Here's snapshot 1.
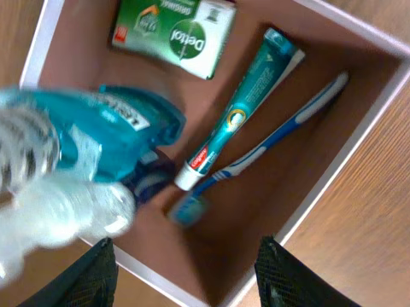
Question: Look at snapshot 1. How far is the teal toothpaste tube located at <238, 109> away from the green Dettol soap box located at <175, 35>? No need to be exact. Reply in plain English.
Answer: Straight line: 7 cm.

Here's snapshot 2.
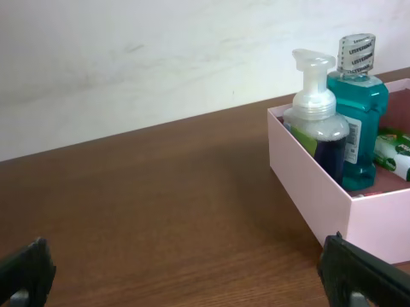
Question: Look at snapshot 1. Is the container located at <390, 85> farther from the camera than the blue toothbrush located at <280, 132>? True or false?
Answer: False

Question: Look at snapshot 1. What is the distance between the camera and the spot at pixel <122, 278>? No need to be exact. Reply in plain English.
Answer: 31 cm from the camera.

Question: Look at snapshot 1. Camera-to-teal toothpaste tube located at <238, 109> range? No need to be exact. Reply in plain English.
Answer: About 22 cm from the camera.

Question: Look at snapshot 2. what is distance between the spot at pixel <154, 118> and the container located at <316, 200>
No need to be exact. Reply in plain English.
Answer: They're about 43 cm apart.

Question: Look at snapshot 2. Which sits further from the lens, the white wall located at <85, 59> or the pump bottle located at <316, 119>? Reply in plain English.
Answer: The white wall is the more distant one.

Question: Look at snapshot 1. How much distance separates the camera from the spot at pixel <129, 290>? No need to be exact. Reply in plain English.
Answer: About 31 cm.

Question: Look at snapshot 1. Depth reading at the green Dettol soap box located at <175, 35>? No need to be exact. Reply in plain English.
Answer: I'd say 21 cm.

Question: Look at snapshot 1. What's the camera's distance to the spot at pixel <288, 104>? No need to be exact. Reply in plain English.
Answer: It's 23 cm away.

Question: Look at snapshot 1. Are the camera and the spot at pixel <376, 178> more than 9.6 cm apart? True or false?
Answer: True

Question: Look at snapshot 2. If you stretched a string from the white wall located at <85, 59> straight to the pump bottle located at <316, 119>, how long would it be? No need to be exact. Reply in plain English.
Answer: Looks like 46 cm.

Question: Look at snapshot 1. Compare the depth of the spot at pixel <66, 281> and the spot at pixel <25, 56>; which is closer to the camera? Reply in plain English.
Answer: The spot at pixel <66, 281> is in front.

